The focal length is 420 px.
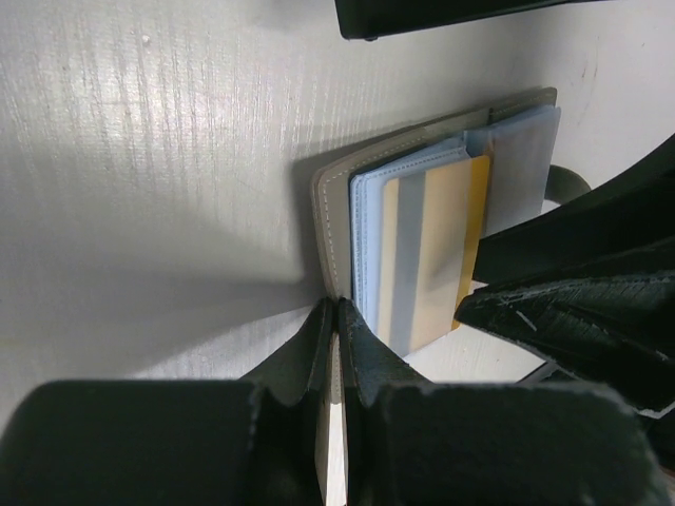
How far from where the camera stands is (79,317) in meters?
0.10

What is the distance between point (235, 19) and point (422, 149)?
0.08m

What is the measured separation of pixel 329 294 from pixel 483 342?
0.16 meters

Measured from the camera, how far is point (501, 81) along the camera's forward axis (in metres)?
0.18

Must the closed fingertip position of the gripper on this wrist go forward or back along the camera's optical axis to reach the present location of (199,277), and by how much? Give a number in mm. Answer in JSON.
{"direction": "back", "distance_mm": 29}

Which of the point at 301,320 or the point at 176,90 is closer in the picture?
the point at 176,90

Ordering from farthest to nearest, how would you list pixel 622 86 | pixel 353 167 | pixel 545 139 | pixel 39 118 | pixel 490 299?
1. pixel 622 86
2. pixel 545 139
3. pixel 490 299
4. pixel 353 167
5. pixel 39 118

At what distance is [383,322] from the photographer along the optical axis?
0.546ft

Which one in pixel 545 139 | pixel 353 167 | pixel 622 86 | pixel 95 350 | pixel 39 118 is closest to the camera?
pixel 39 118

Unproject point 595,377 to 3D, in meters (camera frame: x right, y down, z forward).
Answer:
(0.099, 0.044, 0.155)

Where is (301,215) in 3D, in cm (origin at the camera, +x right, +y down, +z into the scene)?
(-1.1, -1.5, 13.6)

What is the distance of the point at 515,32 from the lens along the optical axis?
17.5 cm

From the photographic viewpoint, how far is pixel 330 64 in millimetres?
123

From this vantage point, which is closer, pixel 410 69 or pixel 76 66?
pixel 76 66

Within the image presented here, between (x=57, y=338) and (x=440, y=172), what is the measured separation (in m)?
0.13

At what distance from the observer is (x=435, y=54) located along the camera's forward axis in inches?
5.85

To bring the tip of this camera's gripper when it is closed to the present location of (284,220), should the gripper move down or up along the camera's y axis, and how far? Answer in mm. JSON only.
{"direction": "up", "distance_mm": 30}

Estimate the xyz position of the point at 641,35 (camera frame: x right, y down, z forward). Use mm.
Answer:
(198, -147, 262)

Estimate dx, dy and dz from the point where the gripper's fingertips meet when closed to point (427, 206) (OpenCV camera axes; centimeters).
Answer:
(3.6, -3.8, 0.7)

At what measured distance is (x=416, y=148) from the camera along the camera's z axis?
15.2cm

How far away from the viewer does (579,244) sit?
0.17 m

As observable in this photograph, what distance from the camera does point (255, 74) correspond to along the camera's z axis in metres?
0.11

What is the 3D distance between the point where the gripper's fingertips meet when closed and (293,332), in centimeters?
1.7

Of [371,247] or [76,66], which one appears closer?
[76,66]

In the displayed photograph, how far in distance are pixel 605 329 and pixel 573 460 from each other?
0.462 feet

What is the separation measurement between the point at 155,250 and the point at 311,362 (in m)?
0.05

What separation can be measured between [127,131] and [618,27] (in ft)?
0.92
